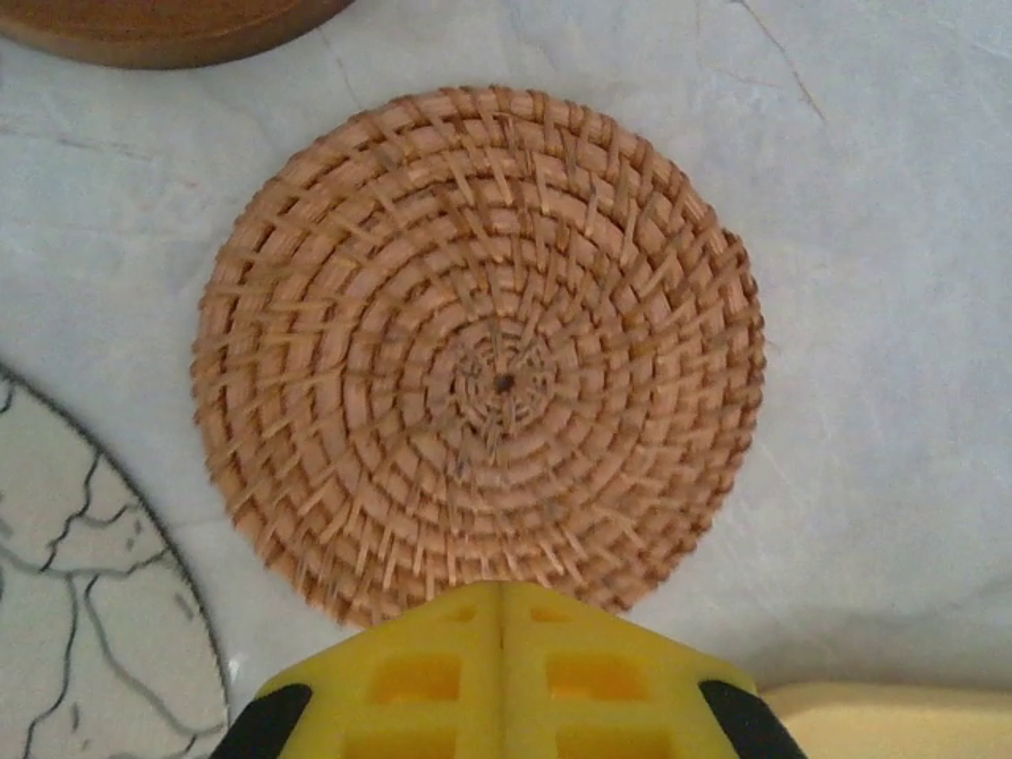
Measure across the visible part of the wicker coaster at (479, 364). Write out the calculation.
Physical size ≈ 10.6 cm
Edges: (193, 368), (761, 336)
Size in the image = √((761 − 193)² + (368 − 336)²) = 569 px
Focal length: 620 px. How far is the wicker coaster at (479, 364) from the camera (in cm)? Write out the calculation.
Distance = focal length × physical size ÷ size in the image = 620 × 10.6 ÷ 569 = 11.6 cm
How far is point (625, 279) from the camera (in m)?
0.116
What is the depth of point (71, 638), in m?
0.114
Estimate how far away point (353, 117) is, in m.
0.105
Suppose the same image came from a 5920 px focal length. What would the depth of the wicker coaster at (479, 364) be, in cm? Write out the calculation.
Distance = focal length × physical size ÷ size in the image = 5920 × 10.6 ÷ 569 = 110.3 cm
